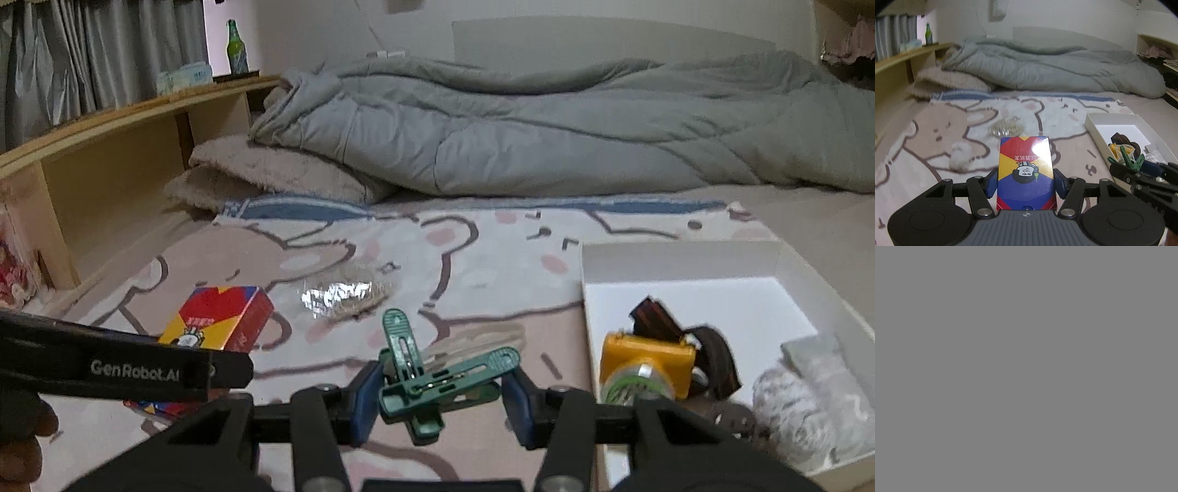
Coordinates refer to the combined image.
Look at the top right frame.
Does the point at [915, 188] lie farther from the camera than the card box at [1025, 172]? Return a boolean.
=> true
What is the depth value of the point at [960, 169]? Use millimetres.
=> 301 millimetres
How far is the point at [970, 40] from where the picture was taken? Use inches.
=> 29.4 inches
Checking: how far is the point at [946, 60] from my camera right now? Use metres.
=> 0.541 metres
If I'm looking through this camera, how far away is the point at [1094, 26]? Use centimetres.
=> 92.2 centimetres
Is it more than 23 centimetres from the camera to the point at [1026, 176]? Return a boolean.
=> false
